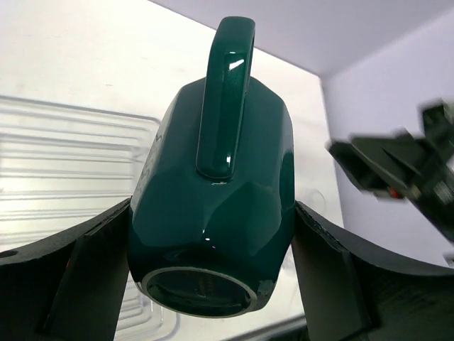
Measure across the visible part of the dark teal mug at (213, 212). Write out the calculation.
Actual size ~ 12.1 cm
Edges: (178, 311), (260, 82)
Size in pixels = sqrt((260 - 178)**2 + (311 - 82)**2) = 243 px
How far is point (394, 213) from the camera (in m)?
0.759
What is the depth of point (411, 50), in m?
0.755
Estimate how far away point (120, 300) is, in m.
0.122
